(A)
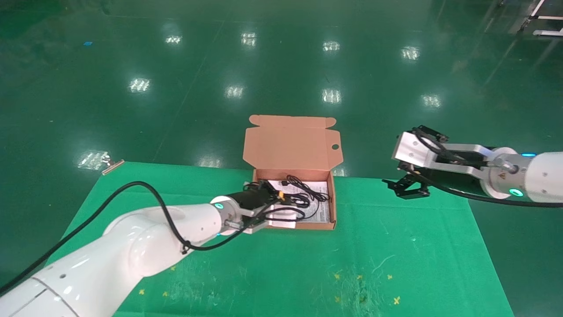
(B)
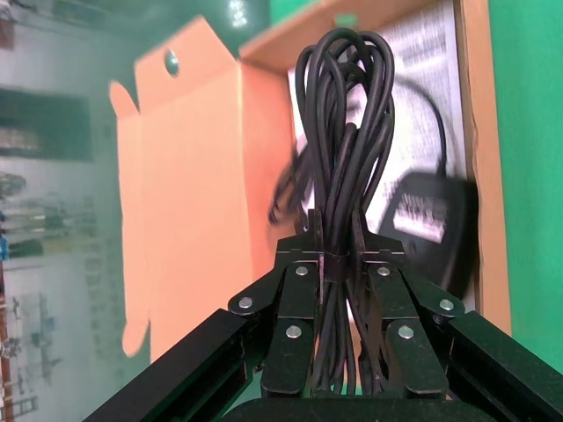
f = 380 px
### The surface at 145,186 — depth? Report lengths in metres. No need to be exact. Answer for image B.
Around 0.42 m.

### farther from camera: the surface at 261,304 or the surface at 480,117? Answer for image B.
The surface at 480,117, I'd say.

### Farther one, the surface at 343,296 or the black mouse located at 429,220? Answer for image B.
The black mouse located at 429,220 is the farther one.

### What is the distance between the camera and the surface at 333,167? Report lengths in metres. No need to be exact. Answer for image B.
Its depth is about 0.16 m.

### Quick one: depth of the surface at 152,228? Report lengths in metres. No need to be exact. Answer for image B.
That's 0.41 m.

